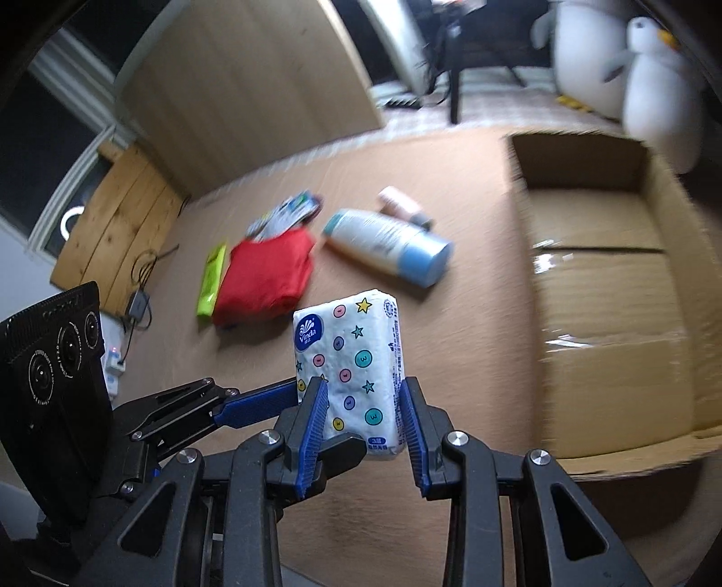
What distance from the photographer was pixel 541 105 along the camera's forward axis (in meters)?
0.27

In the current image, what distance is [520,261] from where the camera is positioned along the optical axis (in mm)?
205

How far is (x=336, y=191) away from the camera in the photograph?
1.128ft

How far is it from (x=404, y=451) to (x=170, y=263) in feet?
2.04

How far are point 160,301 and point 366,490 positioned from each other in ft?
1.80

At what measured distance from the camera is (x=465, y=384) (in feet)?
0.62

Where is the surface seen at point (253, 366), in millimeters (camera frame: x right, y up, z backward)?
(-120, -60, -285)

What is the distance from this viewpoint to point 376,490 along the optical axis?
0.18m

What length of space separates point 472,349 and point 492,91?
1.445 feet

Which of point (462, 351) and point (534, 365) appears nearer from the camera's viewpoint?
point (534, 365)

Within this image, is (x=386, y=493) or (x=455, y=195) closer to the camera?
(x=386, y=493)

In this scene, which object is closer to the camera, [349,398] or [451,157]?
[349,398]

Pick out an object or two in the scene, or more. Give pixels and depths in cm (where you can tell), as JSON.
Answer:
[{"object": "blue cap", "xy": [426, 258], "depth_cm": 21.2}, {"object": "colourful packet", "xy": [285, 212], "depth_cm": 35.2}, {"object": "pack", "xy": [357, 347], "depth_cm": 11.5}, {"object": "green packet", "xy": [211, 280], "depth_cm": 37.3}, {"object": "open cardboard box", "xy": [582, 157]}, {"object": "small pink tube", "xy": [400, 203], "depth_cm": 26.2}]

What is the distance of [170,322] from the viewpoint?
418 mm

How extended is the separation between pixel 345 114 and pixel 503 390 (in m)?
0.44

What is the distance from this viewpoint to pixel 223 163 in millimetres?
503

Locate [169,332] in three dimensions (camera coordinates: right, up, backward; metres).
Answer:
(-0.344, -0.036, -0.407)

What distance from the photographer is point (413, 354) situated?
8.54 inches
